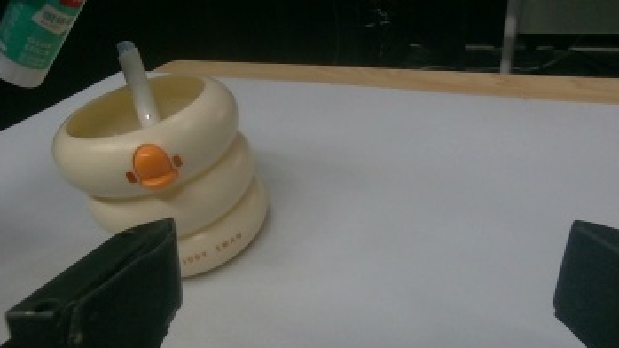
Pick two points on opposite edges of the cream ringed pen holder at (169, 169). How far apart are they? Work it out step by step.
Physical span ≈ 9.1 cm
Edge pixels: (90, 203), (248, 151)
Span in pixels = √((248 - 90)² + (203 - 151)²) = 166 px
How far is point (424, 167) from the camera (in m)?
0.291
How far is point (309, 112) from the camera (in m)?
0.391
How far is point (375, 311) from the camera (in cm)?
20.3
